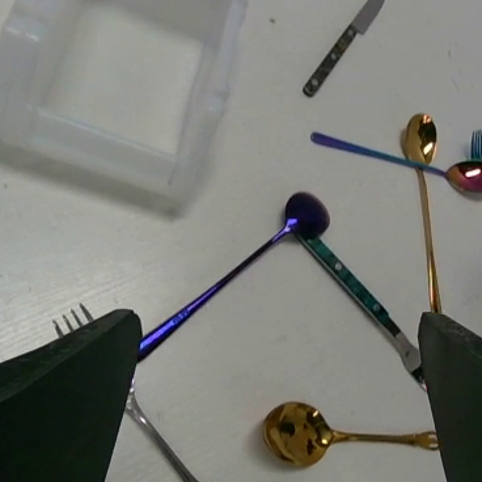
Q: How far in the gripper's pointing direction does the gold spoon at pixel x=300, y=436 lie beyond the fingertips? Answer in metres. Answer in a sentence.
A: The gripper's remaining advance to be level with the gold spoon at pixel x=300, y=436 is 0.046 m.
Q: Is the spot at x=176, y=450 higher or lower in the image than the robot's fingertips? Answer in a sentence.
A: The spot at x=176, y=450 is lower in the image.
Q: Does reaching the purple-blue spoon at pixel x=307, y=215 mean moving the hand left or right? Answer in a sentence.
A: Aligning the TCP with the purple-blue spoon at pixel x=307, y=215 requires a shift to the right.
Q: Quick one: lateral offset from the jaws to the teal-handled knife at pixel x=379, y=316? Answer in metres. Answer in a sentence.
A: The side offset from the fingertips to the teal-handled knife at pixel x=379, y=316 works out to 0.073 m to the right.
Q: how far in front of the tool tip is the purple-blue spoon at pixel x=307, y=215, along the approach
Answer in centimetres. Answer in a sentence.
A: Along where the gripper points, the separation between its tips and the purple-blue spoon at pixel x=307, y=215 is 21.4 cm.
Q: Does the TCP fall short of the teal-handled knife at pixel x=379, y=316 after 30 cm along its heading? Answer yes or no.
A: No.
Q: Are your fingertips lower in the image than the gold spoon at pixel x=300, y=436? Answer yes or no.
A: No.
